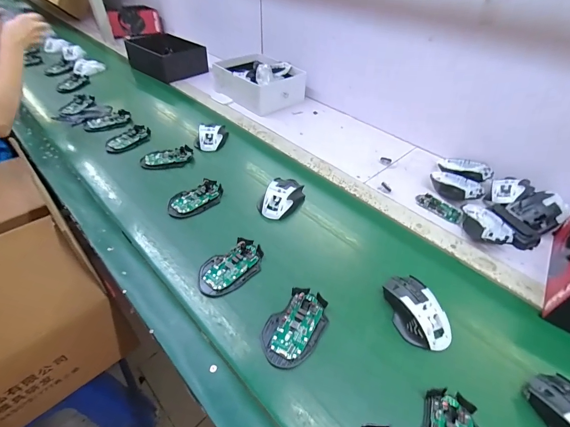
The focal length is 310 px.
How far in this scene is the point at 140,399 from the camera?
0.965 meters

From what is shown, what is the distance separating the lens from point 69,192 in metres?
0.637

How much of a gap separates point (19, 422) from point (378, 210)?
79.2 centimetres

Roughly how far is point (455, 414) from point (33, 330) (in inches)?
29.12

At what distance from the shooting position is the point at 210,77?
108.9 cm

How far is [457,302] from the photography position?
0.497m

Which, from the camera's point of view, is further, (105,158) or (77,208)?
(105,158)

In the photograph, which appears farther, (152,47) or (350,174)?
(152,47)

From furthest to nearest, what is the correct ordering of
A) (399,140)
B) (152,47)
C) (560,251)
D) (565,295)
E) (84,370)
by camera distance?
(152,47)
(399,140)
(84,370)
(560,251)
(565,295)

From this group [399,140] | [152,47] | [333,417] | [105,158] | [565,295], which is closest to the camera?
[333,417]

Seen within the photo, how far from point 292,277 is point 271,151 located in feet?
1.247

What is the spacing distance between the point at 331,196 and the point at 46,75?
3.628ft

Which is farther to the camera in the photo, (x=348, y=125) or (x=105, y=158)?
(x=348, y=125)

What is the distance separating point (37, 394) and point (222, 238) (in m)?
0.447

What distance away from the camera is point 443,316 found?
432 millimetres

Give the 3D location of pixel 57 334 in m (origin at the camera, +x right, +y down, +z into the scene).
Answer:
(-0.395, 0.210, 0.538)

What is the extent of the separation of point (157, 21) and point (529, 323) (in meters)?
1.755

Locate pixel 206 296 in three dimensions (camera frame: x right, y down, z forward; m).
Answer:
(-0.120, 0.128, 0.472)

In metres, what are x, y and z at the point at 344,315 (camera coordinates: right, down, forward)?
(0.089, 0.150, 0.446)

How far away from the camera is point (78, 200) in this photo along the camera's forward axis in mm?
617

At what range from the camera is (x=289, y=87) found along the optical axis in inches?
36.37

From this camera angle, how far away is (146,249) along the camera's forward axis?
527mm

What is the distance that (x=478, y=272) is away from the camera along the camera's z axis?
518mm
